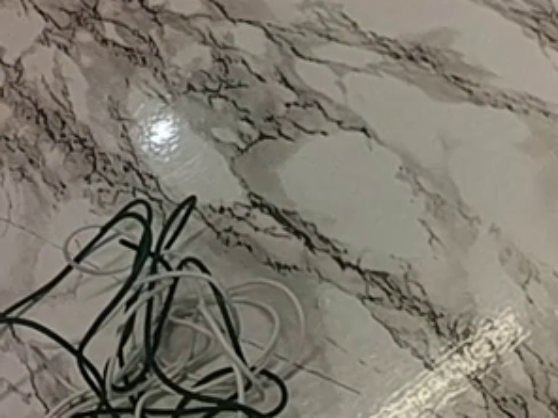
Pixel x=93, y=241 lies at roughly 23.8 cm from the camera.
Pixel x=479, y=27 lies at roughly 27.4 cm from the camera.
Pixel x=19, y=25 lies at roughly 30.2 cm from the camera.
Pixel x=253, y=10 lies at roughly 29.0 cm from the camera.
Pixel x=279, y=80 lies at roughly 26.9 cm from the camera.
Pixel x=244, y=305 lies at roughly 22.5 cm from the camera.
